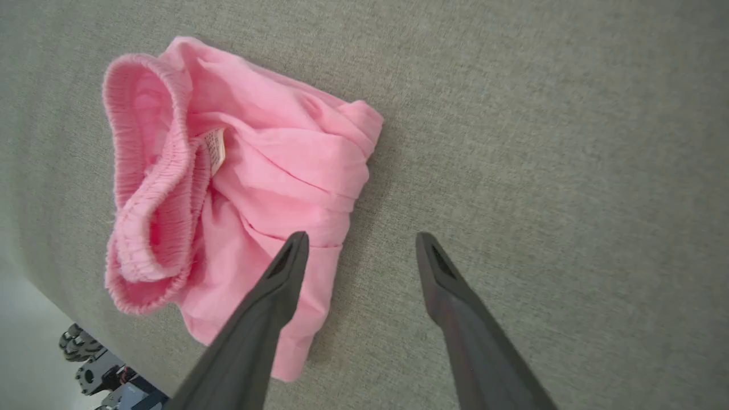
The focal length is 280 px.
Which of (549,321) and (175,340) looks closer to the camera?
(549,321)

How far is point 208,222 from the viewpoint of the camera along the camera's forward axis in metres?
0.155

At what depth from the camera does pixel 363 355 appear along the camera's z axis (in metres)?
0.170

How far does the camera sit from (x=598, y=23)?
15.2 centimetres

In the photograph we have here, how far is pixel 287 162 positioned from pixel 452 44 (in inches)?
4.72

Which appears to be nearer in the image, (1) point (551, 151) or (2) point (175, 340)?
(1) point (551, 151)

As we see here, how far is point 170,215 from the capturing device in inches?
5.58

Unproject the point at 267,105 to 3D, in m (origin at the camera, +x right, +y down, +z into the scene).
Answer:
(-0.050, -0.052, 0.146)

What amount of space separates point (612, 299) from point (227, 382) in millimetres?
179

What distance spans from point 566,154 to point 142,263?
21.7cm

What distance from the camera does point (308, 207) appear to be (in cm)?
14.2

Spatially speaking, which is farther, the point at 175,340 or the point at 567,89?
the point at 175,340

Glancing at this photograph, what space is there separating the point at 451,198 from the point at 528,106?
0.066 m

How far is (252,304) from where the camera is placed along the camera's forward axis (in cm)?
7.2

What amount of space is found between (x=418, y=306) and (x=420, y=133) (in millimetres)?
100

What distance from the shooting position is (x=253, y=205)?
150 mm

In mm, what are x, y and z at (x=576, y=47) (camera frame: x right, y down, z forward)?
(120, -88, 152)

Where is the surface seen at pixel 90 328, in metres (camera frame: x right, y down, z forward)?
(-0.246, 0.113, 0.241)

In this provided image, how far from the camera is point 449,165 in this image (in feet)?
0.519

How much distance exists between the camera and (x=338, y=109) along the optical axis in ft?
0.477

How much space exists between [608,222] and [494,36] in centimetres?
12.1
